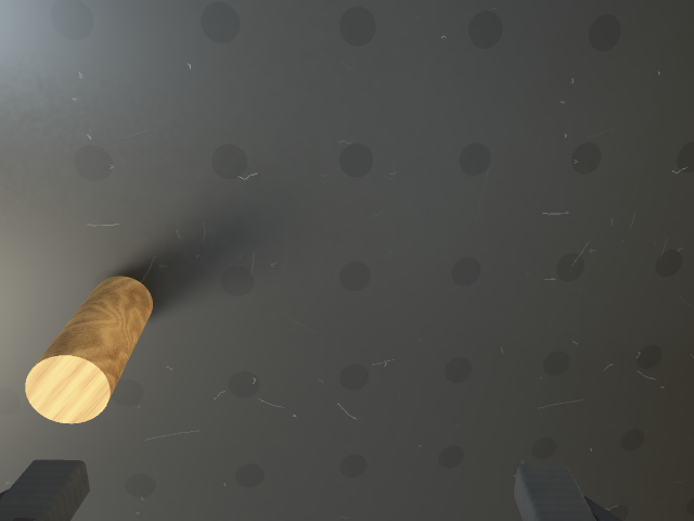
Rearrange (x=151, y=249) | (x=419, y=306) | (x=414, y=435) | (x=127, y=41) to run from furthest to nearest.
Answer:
(x=414, y=435), (x=419, y=306), (x=151, y=249), (x=127, y=41)

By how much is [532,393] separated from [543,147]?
13.1cm

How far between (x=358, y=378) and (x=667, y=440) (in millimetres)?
191

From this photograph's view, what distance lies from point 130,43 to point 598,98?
19.8cm

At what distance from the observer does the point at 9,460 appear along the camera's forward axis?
0.272 metres

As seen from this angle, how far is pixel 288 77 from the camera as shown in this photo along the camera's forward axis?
229mm

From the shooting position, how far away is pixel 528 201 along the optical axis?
260mm

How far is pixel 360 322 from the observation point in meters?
0.270

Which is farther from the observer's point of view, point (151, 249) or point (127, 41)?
point (151, 249)

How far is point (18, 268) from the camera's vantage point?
0.794ft

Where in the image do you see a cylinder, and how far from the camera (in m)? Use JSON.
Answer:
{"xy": [90, 353], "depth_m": 0.188}

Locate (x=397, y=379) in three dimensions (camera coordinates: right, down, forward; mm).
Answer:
(26, 60, 283)

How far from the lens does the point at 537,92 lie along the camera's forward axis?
0.799ft

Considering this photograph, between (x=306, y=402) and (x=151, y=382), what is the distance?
0.074 metres

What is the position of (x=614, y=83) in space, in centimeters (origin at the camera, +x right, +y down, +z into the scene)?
(11.9, -7.9, 24.6)

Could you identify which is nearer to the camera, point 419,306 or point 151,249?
point 151,249

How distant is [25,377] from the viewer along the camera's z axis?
10.18 inches

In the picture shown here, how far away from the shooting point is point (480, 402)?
0.966 feet
